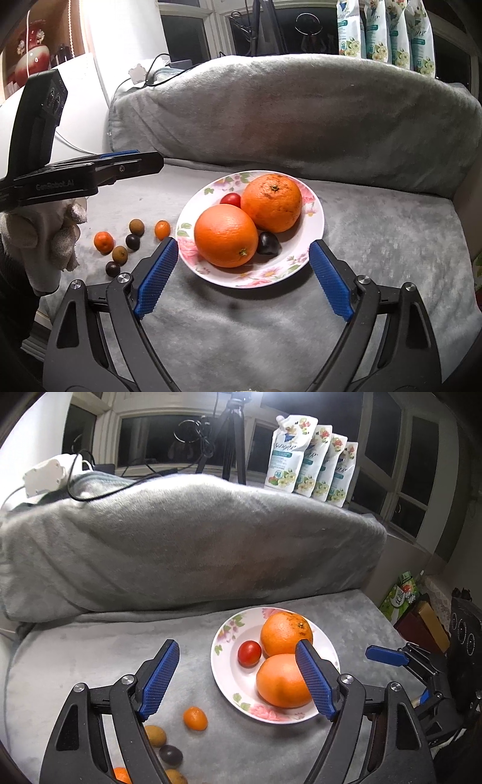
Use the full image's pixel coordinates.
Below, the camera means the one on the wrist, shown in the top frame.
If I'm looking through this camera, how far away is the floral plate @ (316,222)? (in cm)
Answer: That's 19.3 cm.
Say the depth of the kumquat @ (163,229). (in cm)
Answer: Looks like 24.2 cm.
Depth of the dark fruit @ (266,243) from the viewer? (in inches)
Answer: I'd estimate 7.5 in.
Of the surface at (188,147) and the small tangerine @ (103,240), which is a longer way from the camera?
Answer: The surface at (188,147) is further.
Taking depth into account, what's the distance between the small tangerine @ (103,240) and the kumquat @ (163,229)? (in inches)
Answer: About 4.5 in, straight-line.
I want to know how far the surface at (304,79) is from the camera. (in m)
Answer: Roughly 0.198 m from the viewpoint.
